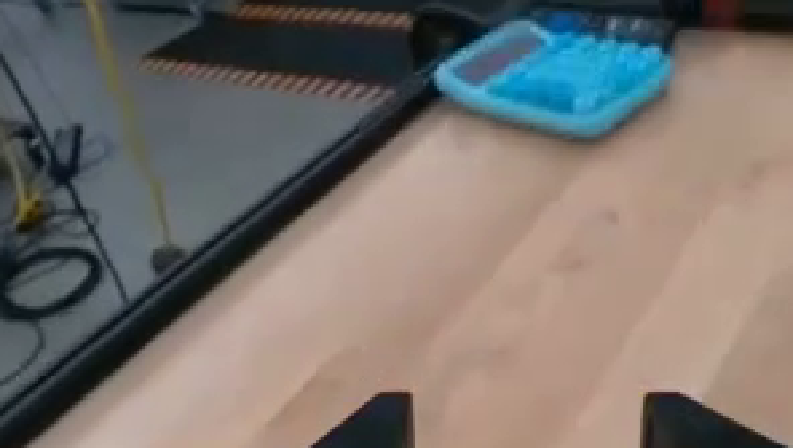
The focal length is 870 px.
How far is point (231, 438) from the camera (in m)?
0.427
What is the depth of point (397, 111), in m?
0.655
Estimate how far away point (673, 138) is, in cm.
57.7
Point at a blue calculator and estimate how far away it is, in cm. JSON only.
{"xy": [561, 73], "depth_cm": 62.6}
